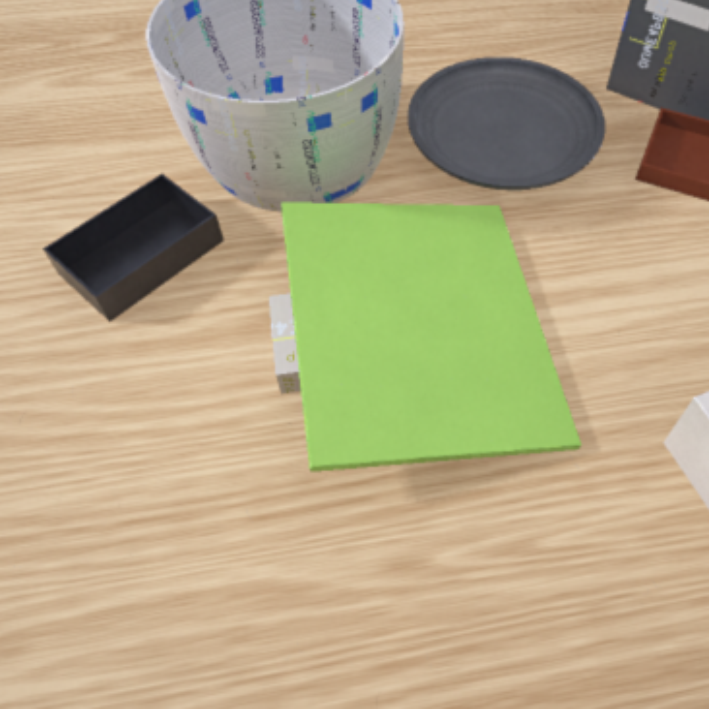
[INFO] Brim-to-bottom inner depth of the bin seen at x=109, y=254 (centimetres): 2.1
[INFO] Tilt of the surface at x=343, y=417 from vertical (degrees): 79
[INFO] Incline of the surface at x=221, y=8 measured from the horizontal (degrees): 88
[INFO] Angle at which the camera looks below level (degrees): 57
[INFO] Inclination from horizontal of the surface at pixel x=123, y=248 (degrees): 0
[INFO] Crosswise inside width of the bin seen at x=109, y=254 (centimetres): 4.8
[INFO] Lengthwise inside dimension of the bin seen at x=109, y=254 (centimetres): 7.8
